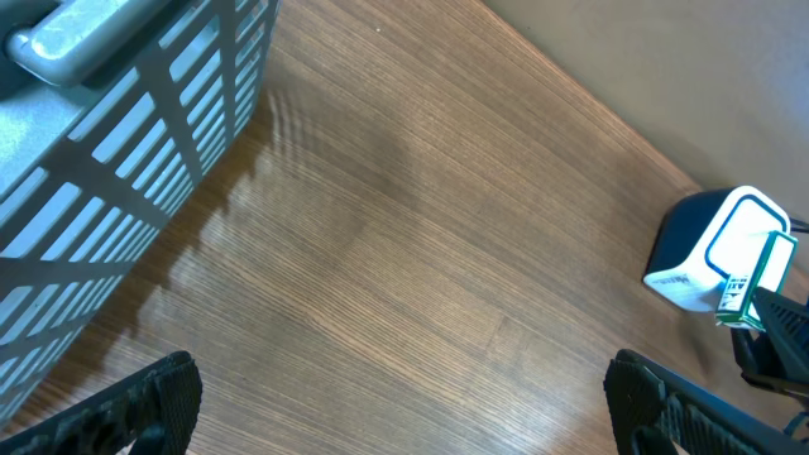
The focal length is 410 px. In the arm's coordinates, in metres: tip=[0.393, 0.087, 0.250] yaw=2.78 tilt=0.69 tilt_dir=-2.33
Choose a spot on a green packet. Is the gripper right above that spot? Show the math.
Green packet: at (737, 315)
Going straight down, the gripper lands at: (305, 320)
Error right in the image ≈ 0.379 m
Error up in the image ≈ 0.007 m
Image right, in the arm's axes = (cos(yaw), sin(yaw)) = (cos(2.78), sin(2.78)) = (-0.935, 0.354)
Image up, in the arm's axes = (-sin(yaw), cos(yaw)) = (-0.354, -0.935)
Move = error right × image right + error up × image up = 0.379 × (-0.935, 0.354) + 0.007 × (-0.354, -0.935) = (-0.357, 0.128) m
Goal = tip + move = (0.393, 0.087) + (-0.357, 0.128) = (0.036, 0.215) m
Distance to move = √((-0.357)² + 0.128²) = 0.379 m
Lined up (within 0.02 m)? 0.379 ≥ 0.02, so no
